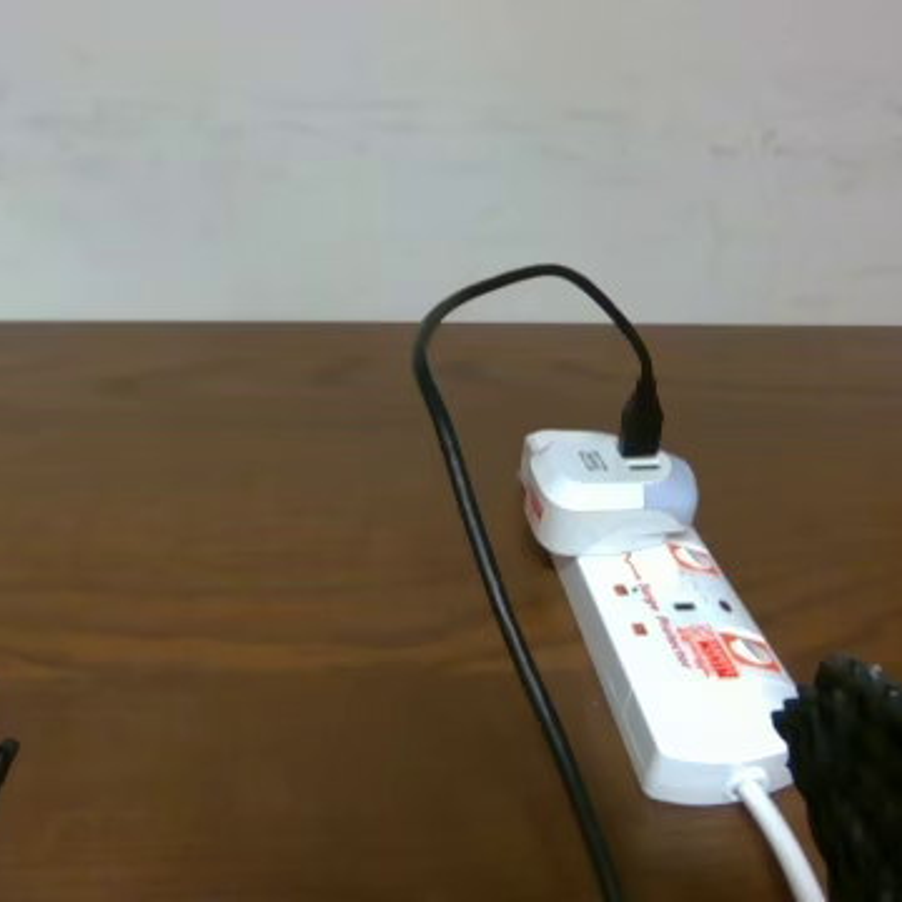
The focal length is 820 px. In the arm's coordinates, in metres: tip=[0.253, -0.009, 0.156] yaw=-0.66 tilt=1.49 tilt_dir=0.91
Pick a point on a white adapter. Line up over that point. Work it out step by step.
White adapter: pixel (605, 479)
Going straight down, the gripper lands: below the image
Offset right in the image ~ 0.098 m
Offset up in the image ~ 0.225 m
Image right, in the arm's axes = (cos(yaw), sin(yaw)) = (cos(-0.66), sin(-0.66)) = (0.790, -0.613)
Image up, in the arm's axes = (-sin(yaw), cos(yaw)) = (0.613, 0.790)
Move = offset right * image right + offset up * image up = 0.098 * (0.790, -0.613) + 0.225 * (0.613, 0.790) = (0.215, 0.118) m
Target = tip + move = (0.253, -0.009) + (0.215, 0.118) = (0.468, 0.109) m
Length of the move = sqrt(0.215**2 + 0.118**2) = 0.245 m
Lined up to begin with (within 0.02 m)? 0.245 >= 0.02, so no
